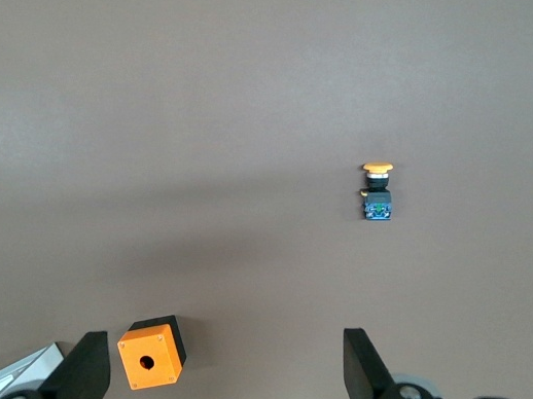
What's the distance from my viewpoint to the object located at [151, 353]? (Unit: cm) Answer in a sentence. The object located at [151, 353] lies at roughly 57.5 cm from the camera.
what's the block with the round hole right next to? it's next to the dark gripper finger on the left.
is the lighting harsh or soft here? fairly soft
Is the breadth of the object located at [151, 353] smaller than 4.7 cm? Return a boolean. False
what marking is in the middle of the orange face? a round black hole
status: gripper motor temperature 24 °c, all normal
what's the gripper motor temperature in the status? 24 °c
